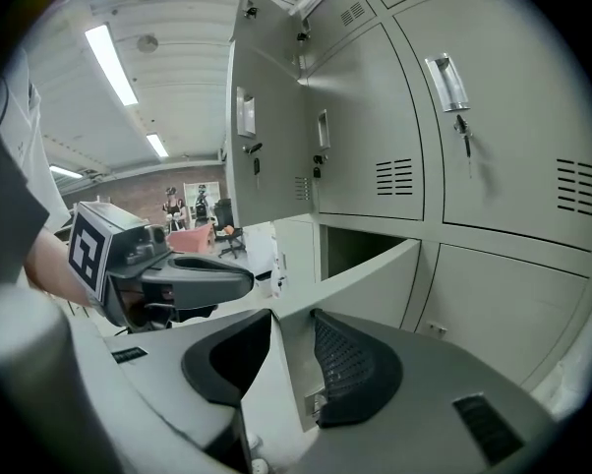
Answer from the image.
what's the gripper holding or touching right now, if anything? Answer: the gripper's jaws are at the edge of an open lower locker door, and seem to be touching it.
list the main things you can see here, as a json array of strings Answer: ["lockers", "keys", "door handles", "gripper jaws", "second gripper with a black and white marker", "ceiling lights", "office chair", "brick wall"]
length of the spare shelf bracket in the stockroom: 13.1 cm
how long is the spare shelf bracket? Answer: the spare shelf bracket is 13.1 cm long.
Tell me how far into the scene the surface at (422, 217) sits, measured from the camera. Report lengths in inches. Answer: 7.7 inches.
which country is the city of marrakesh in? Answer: marrakesh is in morocco.
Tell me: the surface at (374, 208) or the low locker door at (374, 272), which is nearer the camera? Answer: The low locker door at (374, 272).
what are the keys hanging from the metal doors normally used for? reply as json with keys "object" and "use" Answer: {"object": "key", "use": "locking and unlocking a door"}
